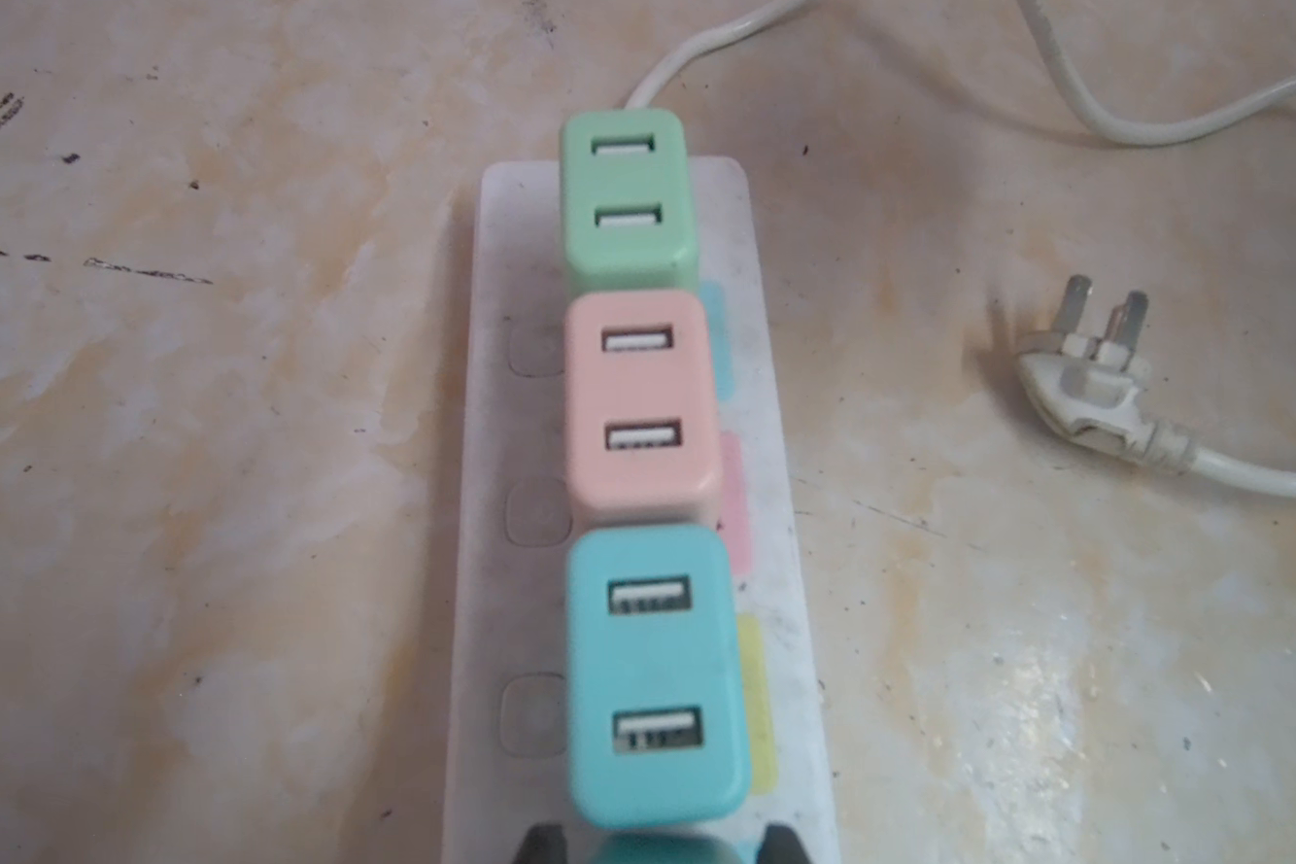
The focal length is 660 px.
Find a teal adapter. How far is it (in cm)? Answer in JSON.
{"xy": [653, 673], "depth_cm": 9.3}
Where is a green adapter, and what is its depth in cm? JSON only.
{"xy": [629, 200], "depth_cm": 12.3}
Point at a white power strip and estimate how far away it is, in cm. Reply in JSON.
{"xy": [512, 443], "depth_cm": 15.4}
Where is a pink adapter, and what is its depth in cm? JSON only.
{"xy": [638, 401], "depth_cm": 10.9}
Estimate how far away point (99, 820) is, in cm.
15.3
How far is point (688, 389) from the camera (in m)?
0.109
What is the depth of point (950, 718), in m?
0.166
